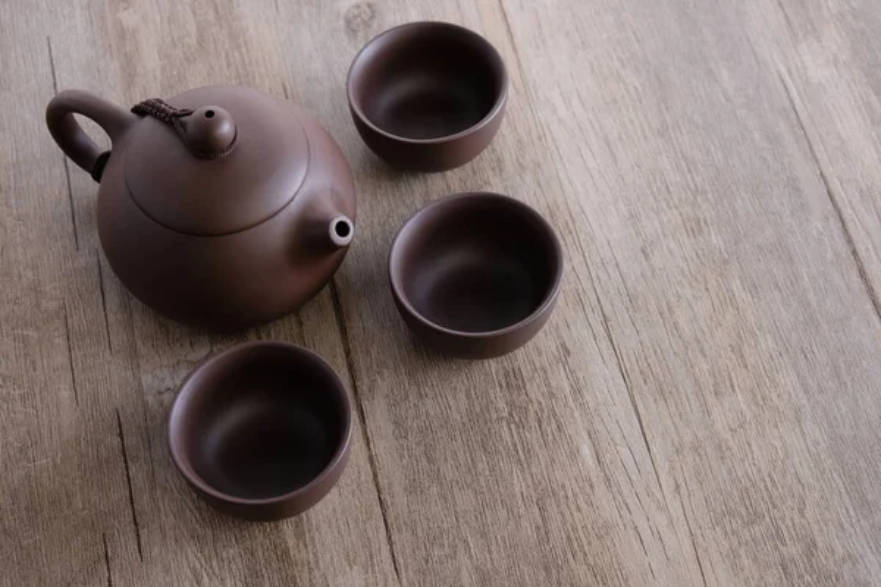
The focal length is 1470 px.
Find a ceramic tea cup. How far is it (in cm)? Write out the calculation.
Pixel: (262, 430)
Edge pixels: (175, 461), (348, 398)
Size in pixels = √((348 - 175)² + (461 - 398)²) = 184 px
True size ≈ 6.9 cm
Depth = focal length × true size / size in pixels = 1470 × 6.9 / 184 = 55.1 cm
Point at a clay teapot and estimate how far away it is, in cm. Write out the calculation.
Pixel: (213, 201)
Edge pixels: (46, 119), (342, 257)
Size in pixels = √((342 - 46)² + (257 - 119)²) = 327 px
True size ≈ 12.1 cm
Depth = focal length × true size / size in pixels = 1470 × 12.1 / 327 = 54.4 cm
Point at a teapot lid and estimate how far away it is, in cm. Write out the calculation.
Pixel: (216, 160)
Edge pixels: (125, 176), (307, 144)
Size in pixels = √((307 - 125)² + (176 - 144)²) = 185 px
True size ≈ 6.7 cm
Depth = focal length × true size / size in pixels = 1470 × 6.7 / 185 = 53.2 cm
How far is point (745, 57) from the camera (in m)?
0.651
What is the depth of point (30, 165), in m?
0.620
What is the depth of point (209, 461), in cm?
54.9
